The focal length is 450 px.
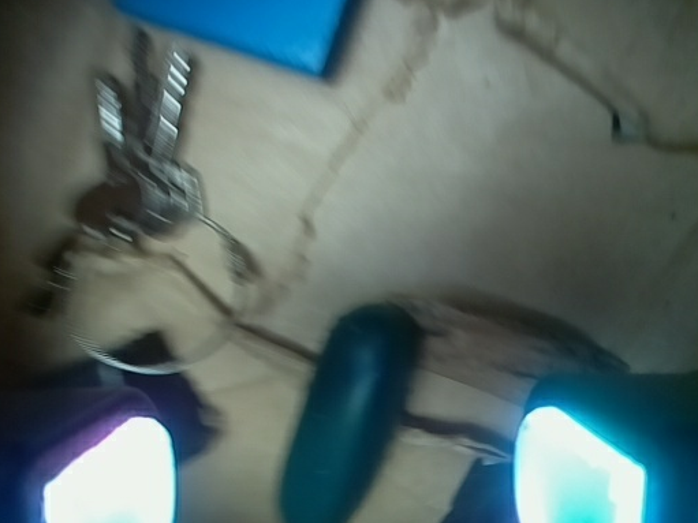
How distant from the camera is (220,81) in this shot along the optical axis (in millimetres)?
130

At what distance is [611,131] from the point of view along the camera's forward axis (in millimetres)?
116

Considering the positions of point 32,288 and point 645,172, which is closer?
point 645,172

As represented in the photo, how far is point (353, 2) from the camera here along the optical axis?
0.374 ft

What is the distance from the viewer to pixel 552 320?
0.13m

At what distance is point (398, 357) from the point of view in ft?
0.37

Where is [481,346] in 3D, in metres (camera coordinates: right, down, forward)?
(0.034, 0.022, 0.118)

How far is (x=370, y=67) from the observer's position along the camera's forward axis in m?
0.12

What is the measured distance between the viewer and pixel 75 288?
14.5 cm

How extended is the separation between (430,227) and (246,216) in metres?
0.06

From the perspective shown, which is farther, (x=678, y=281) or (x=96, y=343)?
(x=96, y=343)

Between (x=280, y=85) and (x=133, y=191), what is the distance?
0.06 m

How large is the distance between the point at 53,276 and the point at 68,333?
21 mm

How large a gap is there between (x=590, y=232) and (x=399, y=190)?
52 millimetres

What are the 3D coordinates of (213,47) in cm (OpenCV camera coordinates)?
(-4.0, -6.3, 12.9)

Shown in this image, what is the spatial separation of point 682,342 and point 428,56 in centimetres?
10.4

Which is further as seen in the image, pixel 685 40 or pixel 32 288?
pixel 32 288

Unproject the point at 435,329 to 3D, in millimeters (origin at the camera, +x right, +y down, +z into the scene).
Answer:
(23, 18, 122)

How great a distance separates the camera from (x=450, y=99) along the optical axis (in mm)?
122

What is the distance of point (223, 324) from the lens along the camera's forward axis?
142mm

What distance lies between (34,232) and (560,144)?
0.16 metres
